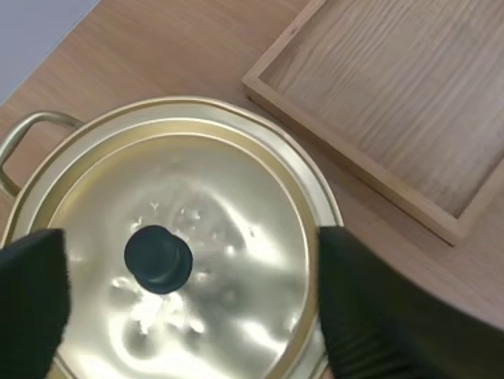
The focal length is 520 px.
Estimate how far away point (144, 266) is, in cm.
21.9
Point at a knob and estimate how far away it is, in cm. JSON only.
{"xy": [159, 258], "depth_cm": 22.1}
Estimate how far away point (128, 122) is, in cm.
27.4
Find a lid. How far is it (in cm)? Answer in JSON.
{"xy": [212, 335], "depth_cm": 23.0}
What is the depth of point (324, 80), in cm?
33.7
